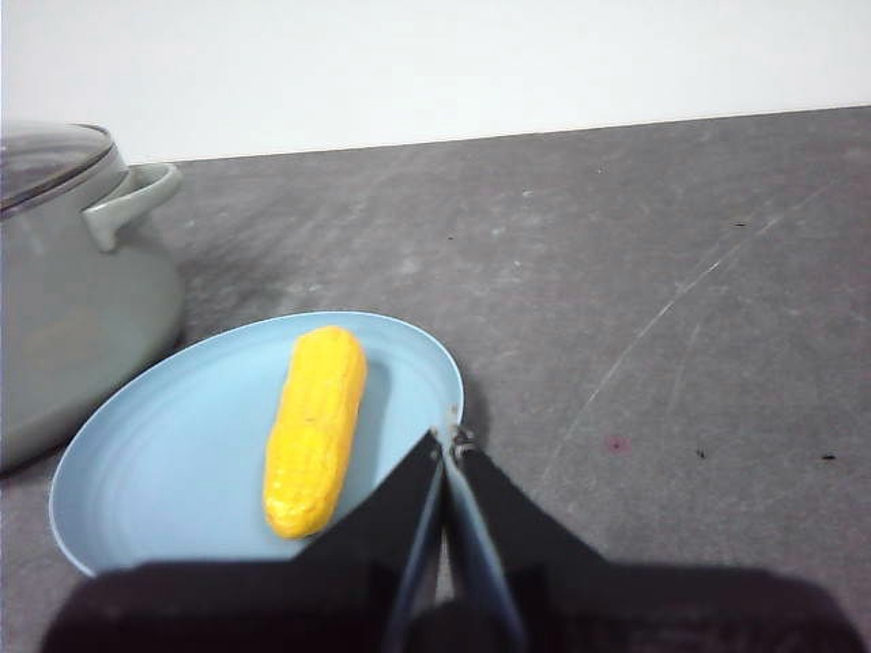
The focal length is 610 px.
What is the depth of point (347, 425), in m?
0.291
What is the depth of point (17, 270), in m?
0.292
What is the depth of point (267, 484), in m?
0.258
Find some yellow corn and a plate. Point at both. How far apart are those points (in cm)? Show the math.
Yellow corn: at (316, 421), depth ≈ 27.9 cm
Plate: at (158, 479), depth ≈ 30.5 cm
Offset in the image plane ≈ 9.0 cm
Depth offset = 30.5 - 27.9 = 2.6 cm
Straight-line distance = sqrt(offset in the image plane^2 + depth offset^2) = sqrt(9.0^2 + 2.6^2) = 9.4 cm
